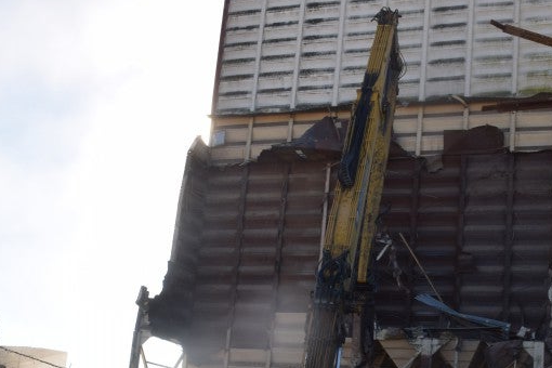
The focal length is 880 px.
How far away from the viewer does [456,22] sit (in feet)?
76.3

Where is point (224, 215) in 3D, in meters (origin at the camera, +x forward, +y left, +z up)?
(24.24, 1.39, -0.88)

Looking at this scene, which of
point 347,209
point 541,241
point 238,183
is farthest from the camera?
point 238,183

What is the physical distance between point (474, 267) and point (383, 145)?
5.27m

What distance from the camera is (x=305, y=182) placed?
922 inches

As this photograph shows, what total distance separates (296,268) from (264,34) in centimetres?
729

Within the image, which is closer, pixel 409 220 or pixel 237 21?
pixel 409 220

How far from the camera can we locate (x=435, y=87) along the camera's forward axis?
22.9 meters

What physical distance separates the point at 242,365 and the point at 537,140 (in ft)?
30.8

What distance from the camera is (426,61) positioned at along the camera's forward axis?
2327cm

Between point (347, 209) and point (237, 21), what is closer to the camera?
point (347, 209)

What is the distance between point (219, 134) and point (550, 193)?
9.71 metres

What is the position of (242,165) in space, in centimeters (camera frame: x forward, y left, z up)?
(2453, 89, 51)

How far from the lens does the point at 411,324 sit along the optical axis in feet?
68.2

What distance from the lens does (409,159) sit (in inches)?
878

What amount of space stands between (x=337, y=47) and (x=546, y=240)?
323 inches

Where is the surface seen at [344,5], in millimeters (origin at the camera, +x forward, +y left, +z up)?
(24921, -1949, 4970)

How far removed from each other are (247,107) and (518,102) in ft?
60.2

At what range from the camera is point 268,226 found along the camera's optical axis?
2348cm

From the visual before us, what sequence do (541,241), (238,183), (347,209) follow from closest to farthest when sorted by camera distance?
1. (347,209)
2. (541,241)
3. (238,183)

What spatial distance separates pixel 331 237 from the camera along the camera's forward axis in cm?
1532

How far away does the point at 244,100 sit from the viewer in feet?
83.8
